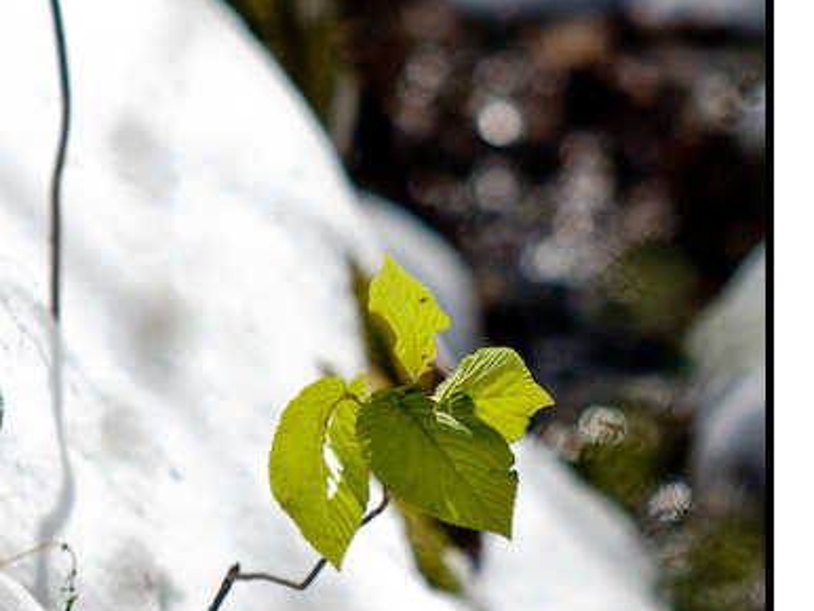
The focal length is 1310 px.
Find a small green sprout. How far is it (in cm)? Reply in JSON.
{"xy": [403, 432], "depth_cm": 49.9}
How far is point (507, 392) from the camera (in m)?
0.51
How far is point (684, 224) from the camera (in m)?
1.28
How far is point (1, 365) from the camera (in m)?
0.59
